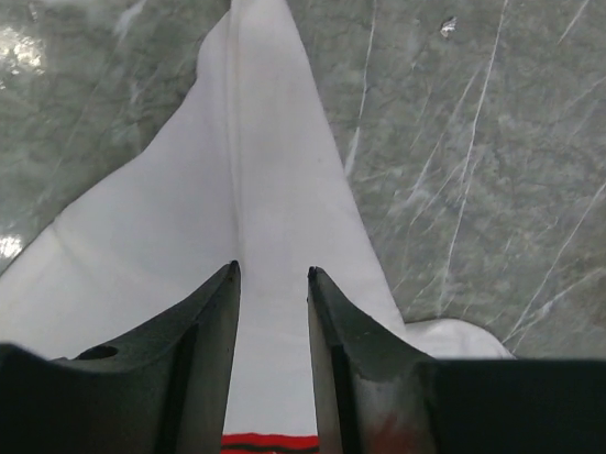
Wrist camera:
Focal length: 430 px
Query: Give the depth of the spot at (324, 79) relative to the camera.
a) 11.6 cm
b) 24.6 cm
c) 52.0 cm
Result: b)
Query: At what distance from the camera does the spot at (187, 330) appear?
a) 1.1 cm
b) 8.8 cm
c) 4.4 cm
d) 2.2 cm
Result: b)
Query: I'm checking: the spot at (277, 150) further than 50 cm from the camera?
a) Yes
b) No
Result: b)
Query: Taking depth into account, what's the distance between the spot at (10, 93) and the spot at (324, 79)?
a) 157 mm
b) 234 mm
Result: a)
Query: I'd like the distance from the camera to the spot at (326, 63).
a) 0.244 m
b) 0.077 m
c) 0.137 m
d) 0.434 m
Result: a)
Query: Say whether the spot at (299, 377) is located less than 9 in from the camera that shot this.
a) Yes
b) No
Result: b)
